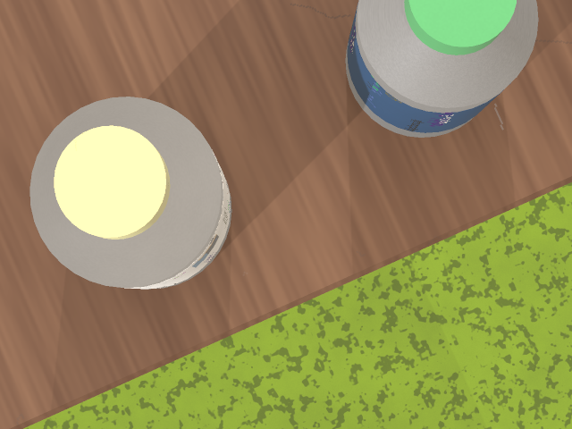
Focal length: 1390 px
Relative to the camera, is the bottle located at 130,195 farther off than the spot at pixel 362,368?
A. Yes
B. No
B
Could you estimate how far the spot at pixel 96,130 is from the camera?
A. 95 millimetres
B. 150 millimetres
C. 371 millimetres
D. 236 millimetres
C
The spot at pixel 232,351: how much farther than the spot at pixel 289,41?
A. 666 millimetres
B. 988 millimetres
A
Along the camera's optical axis, how much farther is the spot at pixel 413,315 than the spot at pixel 25,181?
A. 672 millimetres
B. 359 millimetres
A
How much is the distance from the bottle located at 130,195 to the spot at pixel 96,130?
A. 20 millimetres
B. 39 millimetres
A
camera to the spot at pixel 410,70 distance pls
A. 405 millimetres
B. 810 millimetres
C. 1146 millimetres
D. 573 millimetres
A
How far off is the spot at pixel 25,181 from the spot at pixel 410,70?
A. 158 millimetres
B. 76 millimetres
C. 37 millimetres
D. 18 millimetres
A
